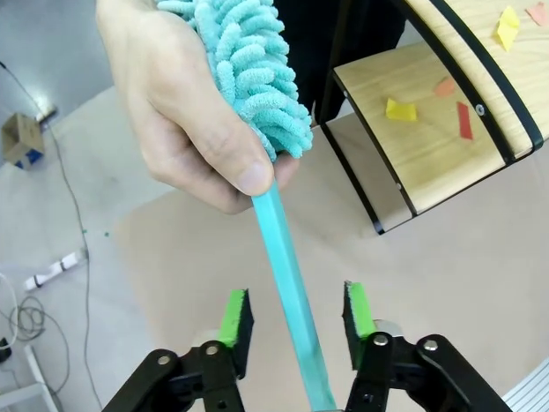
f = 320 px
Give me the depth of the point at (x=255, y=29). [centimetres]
about 14.7 centimetres
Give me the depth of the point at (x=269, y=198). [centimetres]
about 14.4 centimetres
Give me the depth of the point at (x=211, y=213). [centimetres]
about 49.8 centimetres
